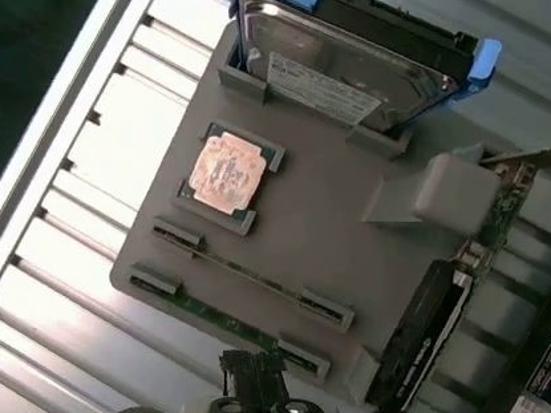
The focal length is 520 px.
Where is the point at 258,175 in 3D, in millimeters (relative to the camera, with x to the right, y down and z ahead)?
(-12, -20, 348)

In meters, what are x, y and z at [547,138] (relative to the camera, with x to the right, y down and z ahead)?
(0.185, -0.046, 0.378)

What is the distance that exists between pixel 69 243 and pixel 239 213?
0.128 metres

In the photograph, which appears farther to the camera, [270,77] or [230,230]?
[230,230]

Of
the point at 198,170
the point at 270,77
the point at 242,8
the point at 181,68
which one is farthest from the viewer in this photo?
the point at 181,68

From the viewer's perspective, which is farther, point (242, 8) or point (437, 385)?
point (437, 385)

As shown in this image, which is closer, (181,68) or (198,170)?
(198,170)

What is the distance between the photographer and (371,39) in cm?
21.8

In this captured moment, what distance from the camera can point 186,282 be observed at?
14.14 inches

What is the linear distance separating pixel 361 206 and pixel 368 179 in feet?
0.061

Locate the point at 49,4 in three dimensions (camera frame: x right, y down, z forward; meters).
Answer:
(-0.538, -0.483, 1.191)

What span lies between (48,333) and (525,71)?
15.13 inches

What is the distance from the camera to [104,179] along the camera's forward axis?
0.368m

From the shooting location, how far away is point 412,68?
0.223 metres

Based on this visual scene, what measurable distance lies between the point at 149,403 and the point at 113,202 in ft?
0.477

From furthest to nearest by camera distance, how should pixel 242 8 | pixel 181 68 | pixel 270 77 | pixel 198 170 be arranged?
1. pixel 181 68
2. pixel 198 170
3. pixel 270 77
4. pixel 242 8

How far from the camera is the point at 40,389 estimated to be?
14.25 inches

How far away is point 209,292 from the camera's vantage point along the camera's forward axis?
35.9 centimetres

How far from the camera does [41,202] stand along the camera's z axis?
1.204 ft

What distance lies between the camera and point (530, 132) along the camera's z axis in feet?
1.240

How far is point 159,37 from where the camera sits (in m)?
0.370

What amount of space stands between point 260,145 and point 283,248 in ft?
0.236

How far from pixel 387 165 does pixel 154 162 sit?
0.162m
